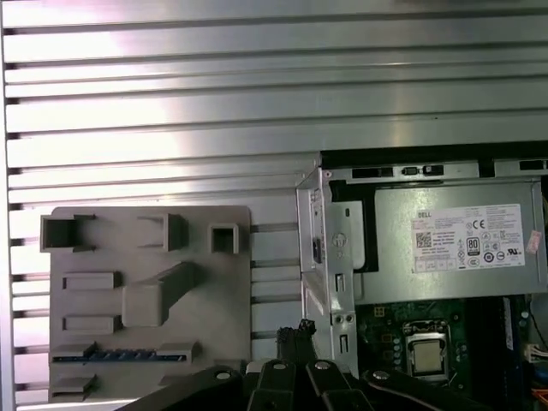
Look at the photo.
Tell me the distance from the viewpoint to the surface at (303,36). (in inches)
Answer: approximately 15.2in
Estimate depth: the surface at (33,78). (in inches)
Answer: approximately 14.9in
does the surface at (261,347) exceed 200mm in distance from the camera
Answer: yes
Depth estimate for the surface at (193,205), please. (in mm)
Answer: approximately 378mm
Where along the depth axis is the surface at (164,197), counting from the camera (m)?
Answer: approximately 0.378m
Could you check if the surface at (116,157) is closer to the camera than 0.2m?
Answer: no
